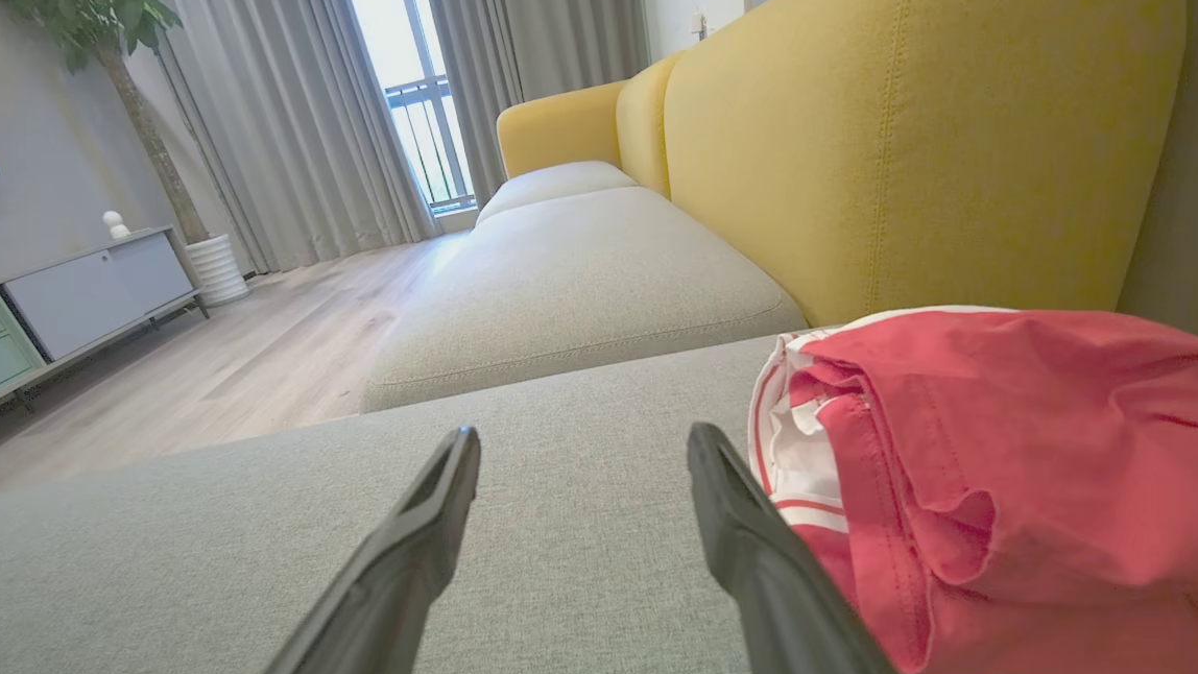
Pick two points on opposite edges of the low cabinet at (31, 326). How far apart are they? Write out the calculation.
True size ~ 34.9 cm
Edge pixels: (7, 279), (55, 370)
Size in the image = sqrt((55 - 7)**2 + (370 - 279)**2) = 103 px
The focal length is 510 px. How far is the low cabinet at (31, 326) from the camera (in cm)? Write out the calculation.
Depth = focal length * true size / size in the image = 510 * 34.9 / 103 = 172.8 cm
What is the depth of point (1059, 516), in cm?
15.0
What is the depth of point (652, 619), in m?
0.205
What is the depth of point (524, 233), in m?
1.075
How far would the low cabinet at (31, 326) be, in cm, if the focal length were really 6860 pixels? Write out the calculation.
Depth = focal length * true size / size in the image = 6860 * 34.9 / 103 = 2324.4 cm
